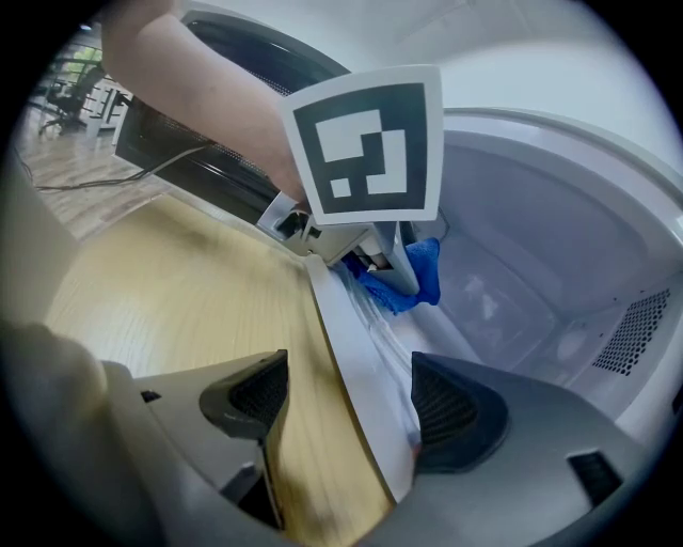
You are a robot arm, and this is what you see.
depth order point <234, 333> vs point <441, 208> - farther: Point <441, 208>
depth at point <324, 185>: 0.088 m
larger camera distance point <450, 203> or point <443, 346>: Point <450, 203>
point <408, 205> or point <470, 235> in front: Point <408, 205>
